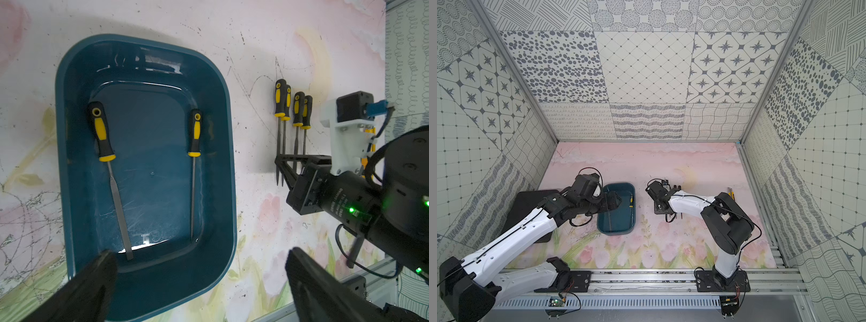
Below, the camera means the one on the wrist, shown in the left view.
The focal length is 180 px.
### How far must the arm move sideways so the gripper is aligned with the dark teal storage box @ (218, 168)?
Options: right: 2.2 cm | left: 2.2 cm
right: 2.2 cm

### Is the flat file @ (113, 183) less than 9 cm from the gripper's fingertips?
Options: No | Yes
No

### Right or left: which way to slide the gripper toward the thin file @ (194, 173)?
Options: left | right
left

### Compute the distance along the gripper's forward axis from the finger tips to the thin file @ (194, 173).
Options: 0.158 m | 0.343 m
0.158 m

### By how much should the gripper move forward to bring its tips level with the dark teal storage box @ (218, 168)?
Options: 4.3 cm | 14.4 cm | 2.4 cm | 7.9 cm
14.4 cm

